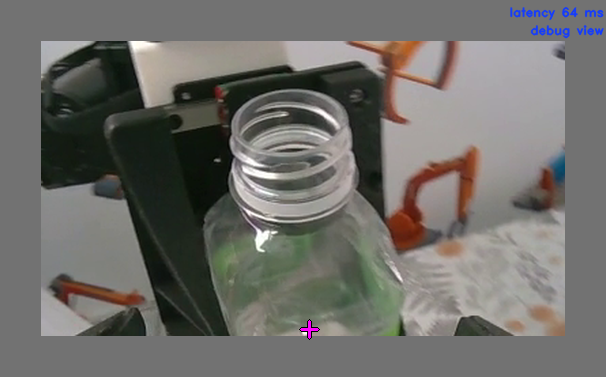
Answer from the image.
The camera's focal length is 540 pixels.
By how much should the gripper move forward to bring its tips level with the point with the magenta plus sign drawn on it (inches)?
0.2 in.

